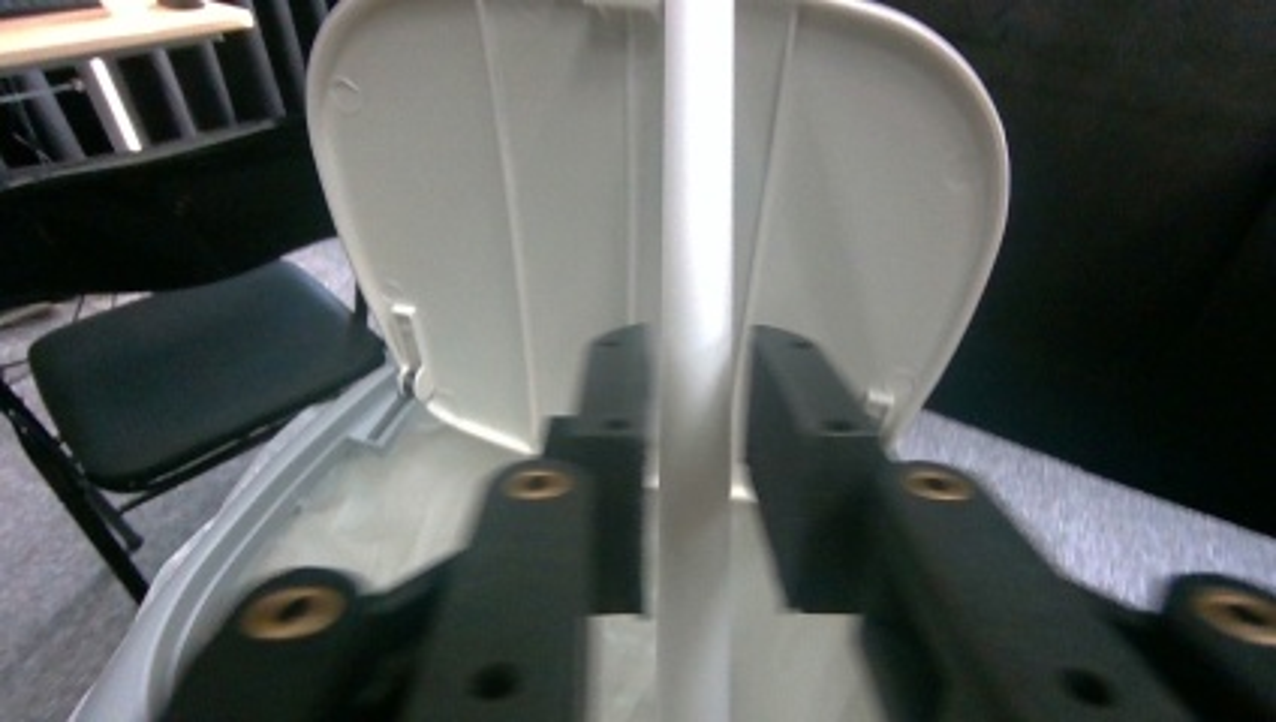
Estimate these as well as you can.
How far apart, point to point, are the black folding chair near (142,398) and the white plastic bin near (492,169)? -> 33.3 inches
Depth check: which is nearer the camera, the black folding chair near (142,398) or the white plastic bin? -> the white plastic bin
